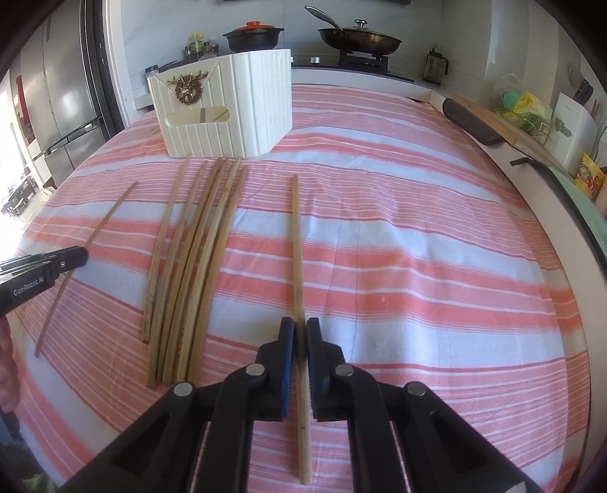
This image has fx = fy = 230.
camera range to the spot at pixel (228, 143) (m): 0.227
point-to-point distance the spot at pixel (264, 425)–the spot at pixel (209, 209) (m): 0.166
nearer item, the spot at pixel (264, 425) vs the spot at pixel (244, 185): spot at pixel (264, 425)
closer one (the spot at pixel (155, 353), the spot at pixel (291, 189)): spot at pixel (155, 353)
